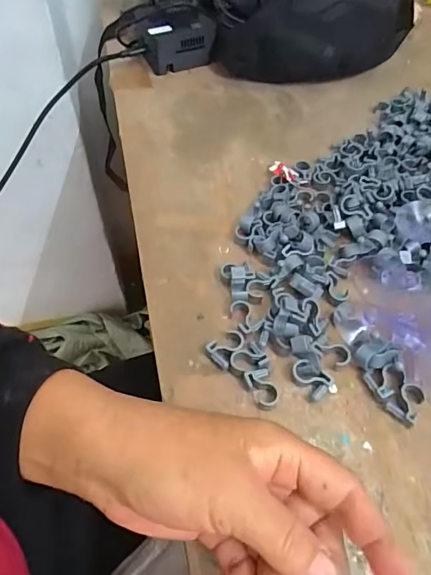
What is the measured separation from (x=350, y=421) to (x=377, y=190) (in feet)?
0.625

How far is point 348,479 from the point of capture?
0.695ft

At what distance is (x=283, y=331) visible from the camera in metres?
0.305

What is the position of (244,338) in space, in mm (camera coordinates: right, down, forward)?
(19, 34, 312)

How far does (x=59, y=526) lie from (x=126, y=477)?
0.297 m

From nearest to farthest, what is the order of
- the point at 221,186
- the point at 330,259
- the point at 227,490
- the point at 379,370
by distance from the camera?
1. the point at 227,490
2. the point at 379,370
3. the point at 330,259
4. the point at 221,186

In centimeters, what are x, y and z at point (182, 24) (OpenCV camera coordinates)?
(-3.6, -28.6, 48.0)

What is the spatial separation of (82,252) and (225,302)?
1.856 feet

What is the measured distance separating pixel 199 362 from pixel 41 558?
0.853 ft

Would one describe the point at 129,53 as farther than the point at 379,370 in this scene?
Yes

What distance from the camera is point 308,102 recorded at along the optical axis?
49.7 cm

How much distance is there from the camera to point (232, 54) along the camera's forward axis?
1.616 ft

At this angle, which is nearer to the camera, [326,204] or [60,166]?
[326,204]

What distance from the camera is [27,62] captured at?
54.1 cm

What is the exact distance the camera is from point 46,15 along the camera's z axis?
1.624 ft

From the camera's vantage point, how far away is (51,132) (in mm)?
631

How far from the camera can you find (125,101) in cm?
47.2

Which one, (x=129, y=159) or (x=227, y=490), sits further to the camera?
(x=129, y=159)

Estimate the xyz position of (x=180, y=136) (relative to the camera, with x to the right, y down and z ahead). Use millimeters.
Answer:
(-34, -149, 441)

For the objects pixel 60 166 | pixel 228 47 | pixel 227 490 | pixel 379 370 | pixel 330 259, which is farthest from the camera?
pixel 60 166

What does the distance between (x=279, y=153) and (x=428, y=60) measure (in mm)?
257

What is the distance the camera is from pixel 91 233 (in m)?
0.808

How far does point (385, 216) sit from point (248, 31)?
27.9 cm
